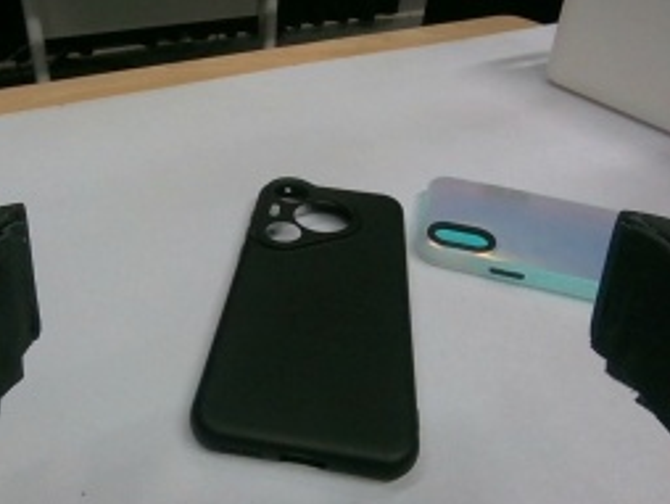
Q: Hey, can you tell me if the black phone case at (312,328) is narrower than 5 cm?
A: no
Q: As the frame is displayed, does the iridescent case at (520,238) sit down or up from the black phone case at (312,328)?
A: up
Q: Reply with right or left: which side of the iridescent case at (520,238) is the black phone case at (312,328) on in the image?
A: left
